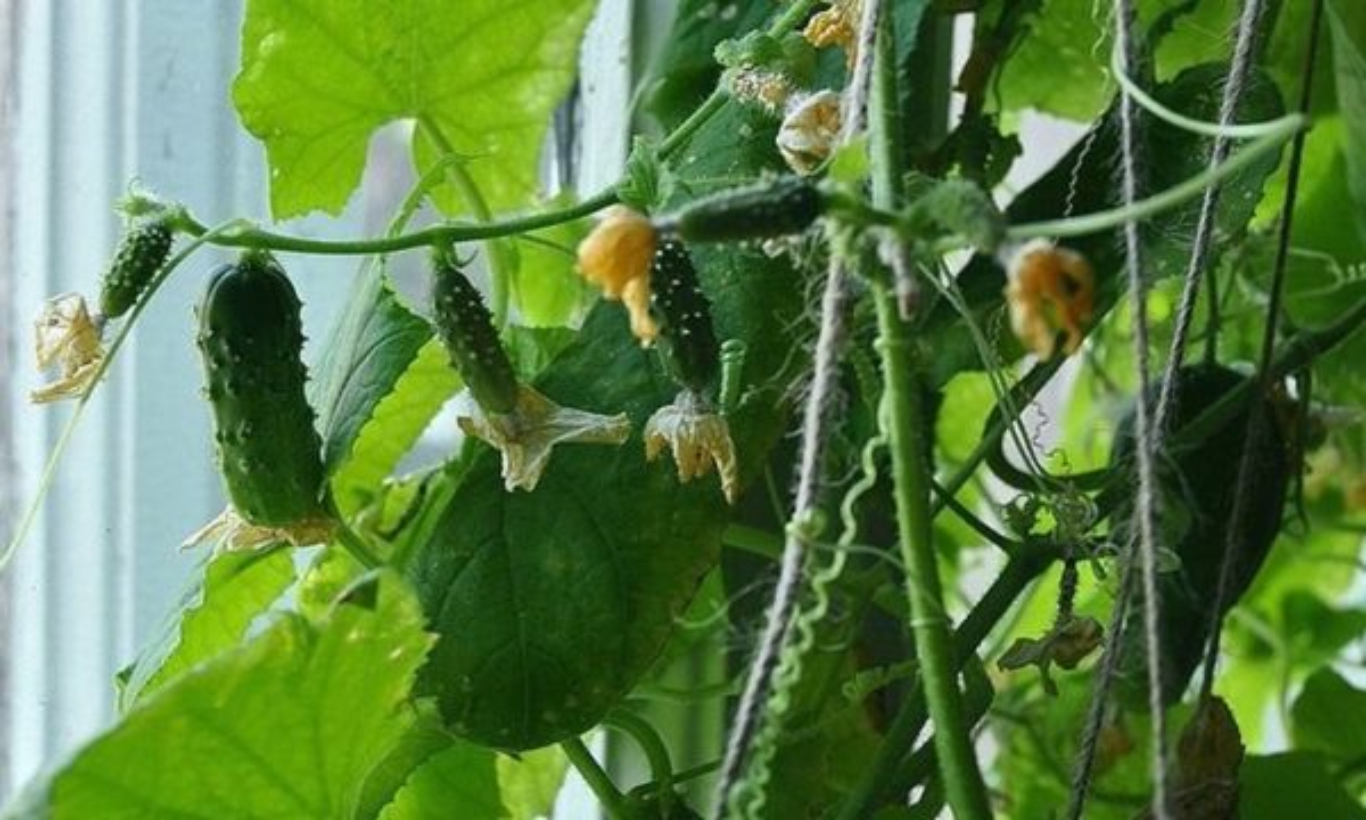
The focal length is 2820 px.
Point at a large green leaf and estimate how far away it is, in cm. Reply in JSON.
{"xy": [602, 509], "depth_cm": 67.4}
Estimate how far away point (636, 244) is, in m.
0.51
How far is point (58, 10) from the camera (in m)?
0.82
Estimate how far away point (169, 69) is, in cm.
84.9
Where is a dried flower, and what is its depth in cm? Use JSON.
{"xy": [540, 433], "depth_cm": 66.2}
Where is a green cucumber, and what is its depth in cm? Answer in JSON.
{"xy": [1198, 529], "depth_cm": 79.2}
